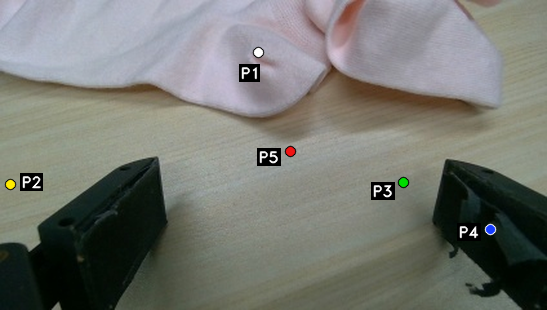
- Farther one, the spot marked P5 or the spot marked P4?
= spot marked P5
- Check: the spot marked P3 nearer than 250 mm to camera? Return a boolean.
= True
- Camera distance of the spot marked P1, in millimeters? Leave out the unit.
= 105
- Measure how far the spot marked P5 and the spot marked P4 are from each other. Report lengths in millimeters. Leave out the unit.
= 64
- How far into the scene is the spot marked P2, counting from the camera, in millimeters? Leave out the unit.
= 102
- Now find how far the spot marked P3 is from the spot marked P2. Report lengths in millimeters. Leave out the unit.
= 144
